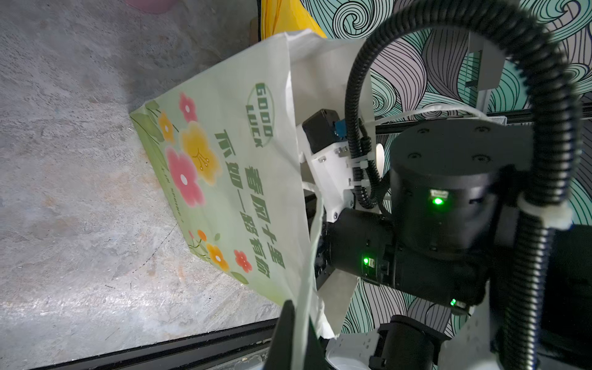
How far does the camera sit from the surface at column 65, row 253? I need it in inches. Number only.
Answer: 9
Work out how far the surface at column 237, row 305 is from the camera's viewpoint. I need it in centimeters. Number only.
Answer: 42
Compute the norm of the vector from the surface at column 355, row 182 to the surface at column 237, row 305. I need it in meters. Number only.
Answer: 0.37
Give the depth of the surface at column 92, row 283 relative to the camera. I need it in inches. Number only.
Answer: 10
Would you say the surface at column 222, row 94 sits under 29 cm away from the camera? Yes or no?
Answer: yes
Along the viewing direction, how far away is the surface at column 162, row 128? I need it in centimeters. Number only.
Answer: 21
